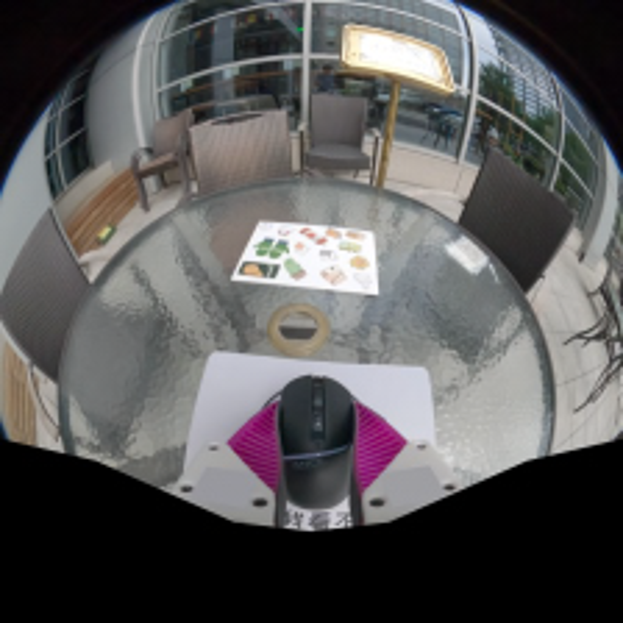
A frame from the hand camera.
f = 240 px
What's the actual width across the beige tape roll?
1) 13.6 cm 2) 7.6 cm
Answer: 2
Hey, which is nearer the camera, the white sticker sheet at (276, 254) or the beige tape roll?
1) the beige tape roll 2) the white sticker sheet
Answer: 1
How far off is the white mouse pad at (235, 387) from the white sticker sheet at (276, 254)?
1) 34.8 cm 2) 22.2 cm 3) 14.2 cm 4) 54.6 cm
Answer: 2
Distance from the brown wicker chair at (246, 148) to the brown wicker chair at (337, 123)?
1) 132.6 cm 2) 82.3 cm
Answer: 1
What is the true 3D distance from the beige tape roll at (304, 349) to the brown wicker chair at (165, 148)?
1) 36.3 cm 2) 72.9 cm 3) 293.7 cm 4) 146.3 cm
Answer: 3
